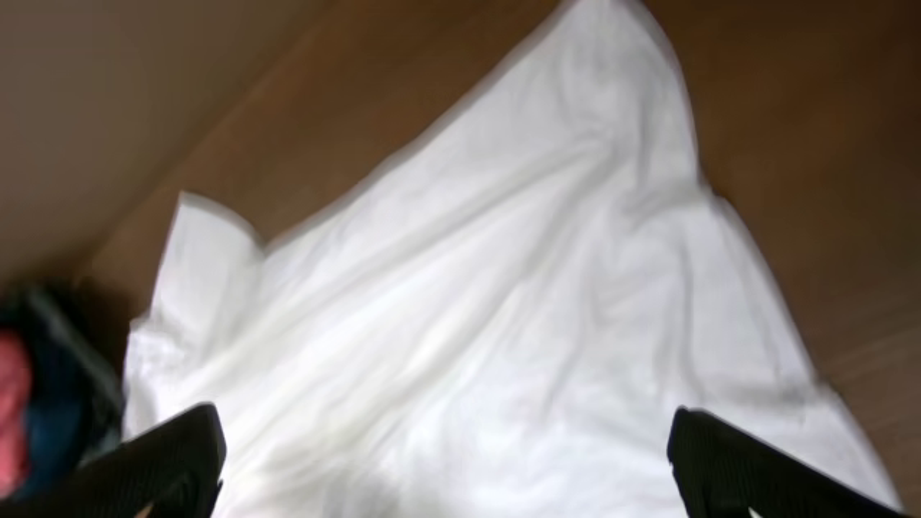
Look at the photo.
In camera coordinates, the white fabric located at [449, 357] has a depth of four hundred fifteen millimetres.
The arm's lateral step to align the jaws with the white fabric is eight millimetres left.
